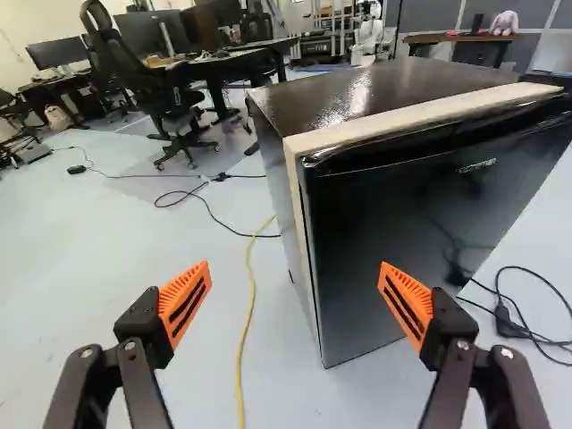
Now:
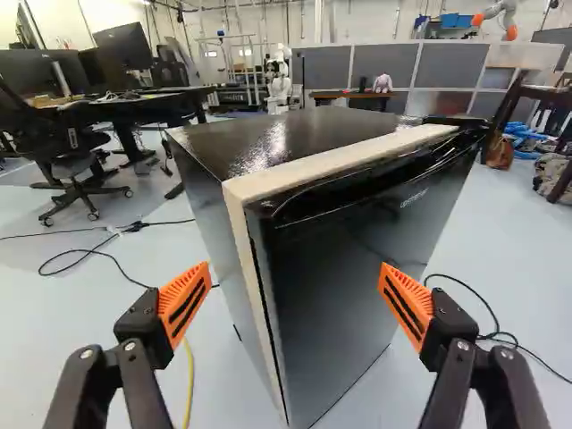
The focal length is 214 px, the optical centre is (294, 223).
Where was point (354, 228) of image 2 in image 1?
[397, 189]
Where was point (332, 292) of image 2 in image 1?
[370, 247]
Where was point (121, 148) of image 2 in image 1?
[212, 106]
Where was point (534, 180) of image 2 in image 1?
out of view
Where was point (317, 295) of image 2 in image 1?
[354, 245]
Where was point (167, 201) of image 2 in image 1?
[246, 157]
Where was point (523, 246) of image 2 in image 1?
out of view
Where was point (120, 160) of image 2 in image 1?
[211, 117]
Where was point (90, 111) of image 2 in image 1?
[189, 70]
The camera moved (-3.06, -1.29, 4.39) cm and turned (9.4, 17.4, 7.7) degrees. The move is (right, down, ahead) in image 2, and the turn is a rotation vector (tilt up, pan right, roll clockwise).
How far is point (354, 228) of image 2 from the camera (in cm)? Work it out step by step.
Same point in image 1: (397, 189)
Lens distortion: small
Corrected for the turn = (397, 189) rotated by (-9.4, -17.4, -7.7) degrees = (322, 218)
Parallax in x = 322 - 354 = -32 px
Pixels from centre = 322 - 294 = 28 px
Depth = (focal length * move right - pixels from centre * move ahead) / parallax = (214 * (-3.06) - 28 * 4.39) / (-32) = (-654.84 - 122.92) / (-32) = -777.76 / (-32) = 24.3 cm
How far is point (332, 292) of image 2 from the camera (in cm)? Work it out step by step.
Same point in image 1: (370, 247)
Lens distortion: small
Corrected for the turn = (370, 247) rotated by (-9.4, -17.4, -7.7) degrees = (308, 275)
Parallax in x = 308 - 332 = -24 px
Pixels from centre = 308 - 294 = 14 px
Depth = (focal length * move right - pixels from centre * move ahead) / parallax = (214 * (-3.06) - 14 * 4.39) / (-24) = (-654.84 - 61.46) / (-24) = -716.3 / (-24) = 29.8 cm
